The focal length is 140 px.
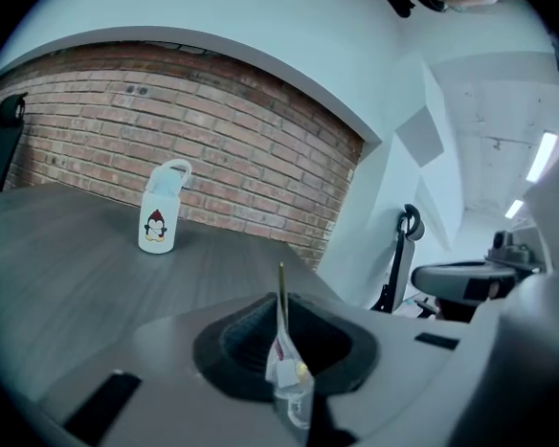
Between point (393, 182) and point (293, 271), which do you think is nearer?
point (293, 271)

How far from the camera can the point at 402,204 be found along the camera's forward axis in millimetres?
654

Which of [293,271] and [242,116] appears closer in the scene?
[293,271]

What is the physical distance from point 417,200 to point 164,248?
68.99 inches

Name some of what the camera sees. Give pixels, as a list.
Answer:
- thin yellow spoon [280, 282]

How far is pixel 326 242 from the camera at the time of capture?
789 millimetres

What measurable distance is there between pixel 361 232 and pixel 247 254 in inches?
20.33

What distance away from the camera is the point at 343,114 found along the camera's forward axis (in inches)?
20.39

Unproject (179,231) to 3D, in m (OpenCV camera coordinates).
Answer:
(-0.313, 0.024, 0.405)

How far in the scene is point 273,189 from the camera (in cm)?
60.3

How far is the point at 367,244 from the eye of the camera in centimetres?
62.9

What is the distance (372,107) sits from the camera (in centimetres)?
50.1

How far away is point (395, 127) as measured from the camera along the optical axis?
19.92 inches

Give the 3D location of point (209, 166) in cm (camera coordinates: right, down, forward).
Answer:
(-26.3, -21.3, 49.1)

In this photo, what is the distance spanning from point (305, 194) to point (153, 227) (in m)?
0.583

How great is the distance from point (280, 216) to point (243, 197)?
18.6cm

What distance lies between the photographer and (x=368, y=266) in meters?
0.675

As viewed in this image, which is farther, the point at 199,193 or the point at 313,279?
the point at 199,193
